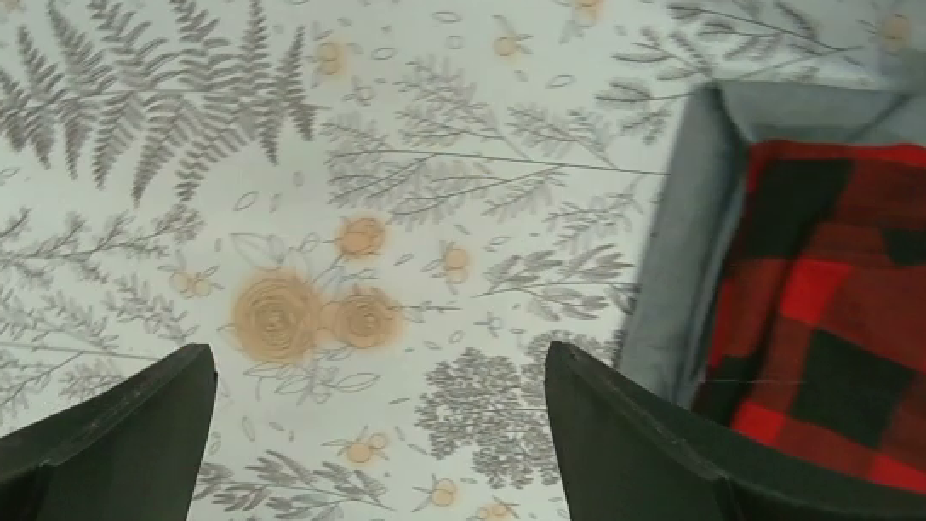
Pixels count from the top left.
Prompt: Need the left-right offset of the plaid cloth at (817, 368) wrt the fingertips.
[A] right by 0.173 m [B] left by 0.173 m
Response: A

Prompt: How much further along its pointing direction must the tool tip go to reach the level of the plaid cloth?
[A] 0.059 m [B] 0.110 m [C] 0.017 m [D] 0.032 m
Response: A

